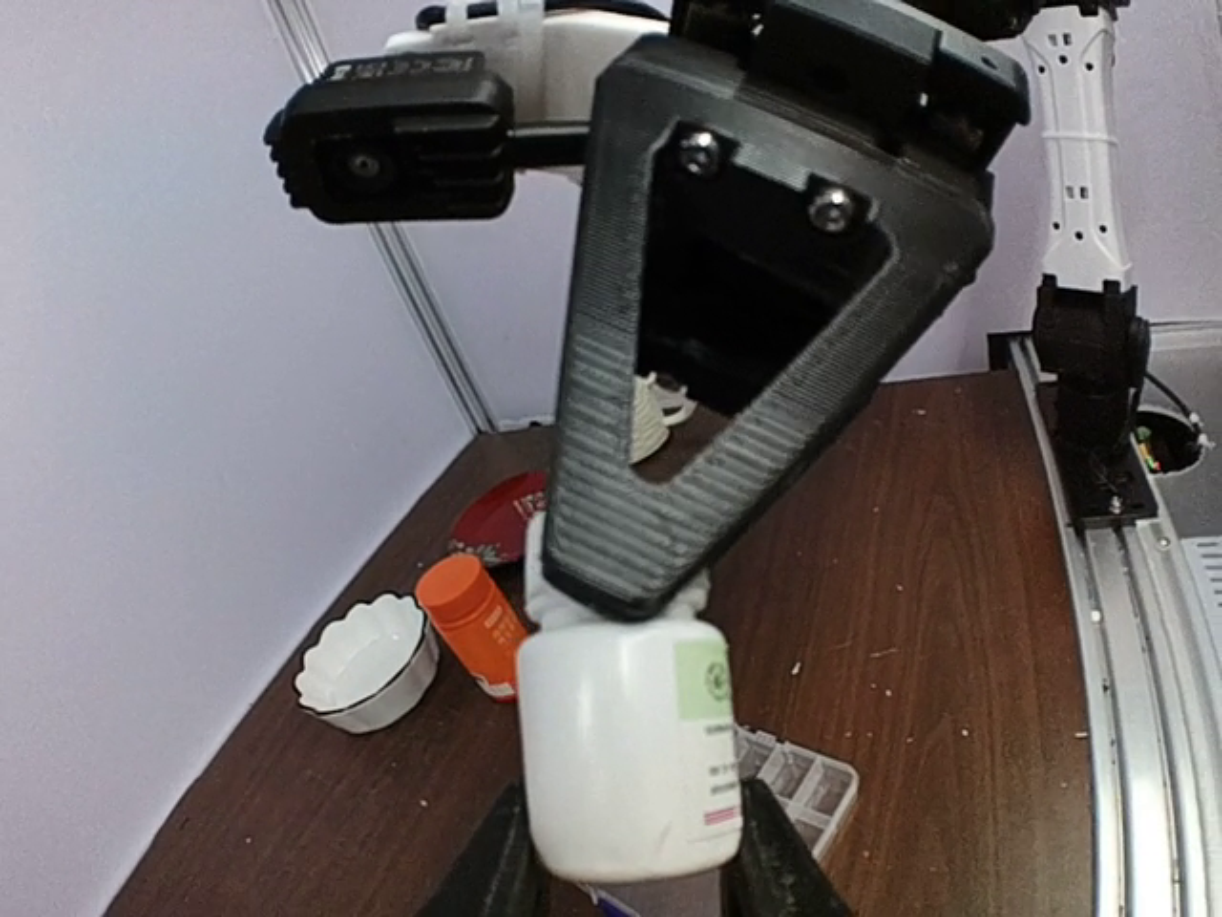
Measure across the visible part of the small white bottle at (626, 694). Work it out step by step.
Actual size: about 2.8 cm
Endpoints: (518, 705), (731, 685)
Apparent size = sqrt((731 - 518)^2 + (705 - 685)^2) = 214 px
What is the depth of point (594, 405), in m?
0.08
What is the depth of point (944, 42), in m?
0.08
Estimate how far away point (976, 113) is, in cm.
8.3
